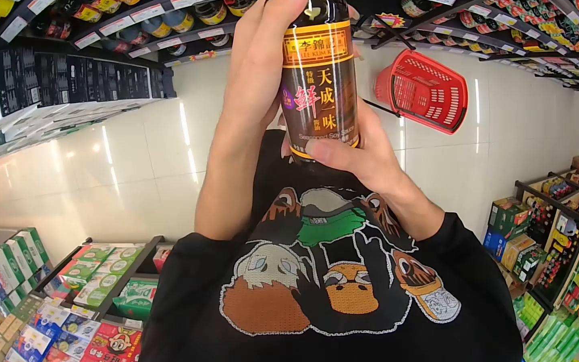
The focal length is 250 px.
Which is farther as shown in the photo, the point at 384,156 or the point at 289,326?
the point at 384,156

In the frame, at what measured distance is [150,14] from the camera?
17.91 inches

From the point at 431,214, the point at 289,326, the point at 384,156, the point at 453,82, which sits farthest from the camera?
the point at 453,82

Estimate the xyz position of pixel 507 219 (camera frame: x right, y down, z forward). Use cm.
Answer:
(162.8, 29.6, 128.3)

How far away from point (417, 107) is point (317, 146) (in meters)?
1.284

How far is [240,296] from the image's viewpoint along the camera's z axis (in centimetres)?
22.6

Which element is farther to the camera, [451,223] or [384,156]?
[451,223]

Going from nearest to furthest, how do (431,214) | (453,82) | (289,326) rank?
(289,326), (431,214), (453,82)

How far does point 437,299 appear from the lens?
20.4 cm

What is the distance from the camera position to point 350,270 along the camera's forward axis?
9.37 inches

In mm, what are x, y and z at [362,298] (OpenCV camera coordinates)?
(70, 111, 209)

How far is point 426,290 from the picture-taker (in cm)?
21.4

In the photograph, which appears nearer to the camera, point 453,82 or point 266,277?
point 266,277

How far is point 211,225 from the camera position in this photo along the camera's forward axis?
1.005ft

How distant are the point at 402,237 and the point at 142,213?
164.0 cm

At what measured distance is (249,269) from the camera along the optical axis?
9.91 inches

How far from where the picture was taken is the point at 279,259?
0.267 metres

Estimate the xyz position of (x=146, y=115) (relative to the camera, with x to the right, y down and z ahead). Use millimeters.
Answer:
(-816, -374, 1212)

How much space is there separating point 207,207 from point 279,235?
0.308ft

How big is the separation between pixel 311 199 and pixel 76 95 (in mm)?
749

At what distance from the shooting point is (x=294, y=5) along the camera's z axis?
0.125 metres

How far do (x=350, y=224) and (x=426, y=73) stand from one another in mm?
1108

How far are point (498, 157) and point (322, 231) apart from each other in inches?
72.38
